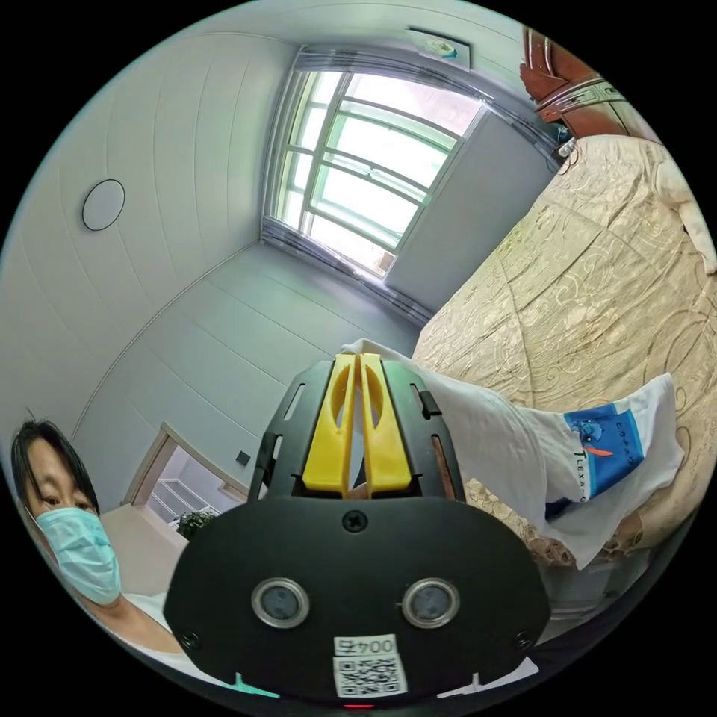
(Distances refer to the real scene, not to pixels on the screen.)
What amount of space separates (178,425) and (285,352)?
142.0 centimetres

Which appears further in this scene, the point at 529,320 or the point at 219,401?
the point at 219,401

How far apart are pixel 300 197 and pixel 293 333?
6.482ft

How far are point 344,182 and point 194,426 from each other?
3.205m

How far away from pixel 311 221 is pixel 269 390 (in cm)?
236.5

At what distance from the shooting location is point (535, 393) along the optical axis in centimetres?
48.7

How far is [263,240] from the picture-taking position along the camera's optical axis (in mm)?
2874

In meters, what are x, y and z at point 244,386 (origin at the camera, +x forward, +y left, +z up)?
(1.968, 1.193, -0.229)

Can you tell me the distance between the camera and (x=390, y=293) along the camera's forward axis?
2691 millimetres

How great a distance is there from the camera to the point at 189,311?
81.89 inches

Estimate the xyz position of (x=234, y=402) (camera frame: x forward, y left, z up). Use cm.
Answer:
(187.3, 126.3, -39.0)

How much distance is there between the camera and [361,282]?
2763 mm

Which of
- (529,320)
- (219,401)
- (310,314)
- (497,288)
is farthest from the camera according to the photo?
(310,314)

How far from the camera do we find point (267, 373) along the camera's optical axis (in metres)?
2.093

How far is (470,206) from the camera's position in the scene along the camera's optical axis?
1478mm

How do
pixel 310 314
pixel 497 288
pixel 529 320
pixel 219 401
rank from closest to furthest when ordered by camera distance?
pixel 529 320 < pixel 497 288 < pixel 219 401 < pixel 310 314

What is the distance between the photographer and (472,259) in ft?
6.141

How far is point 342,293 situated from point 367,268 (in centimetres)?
50.7

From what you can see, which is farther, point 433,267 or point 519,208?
point 433,267

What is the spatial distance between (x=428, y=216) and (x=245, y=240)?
2.673 meters

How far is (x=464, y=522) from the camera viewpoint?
0.042 m

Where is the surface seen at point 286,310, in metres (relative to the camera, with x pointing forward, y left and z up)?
(2.470, 0.916, 0.676)

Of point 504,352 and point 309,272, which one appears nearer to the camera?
point 504,352
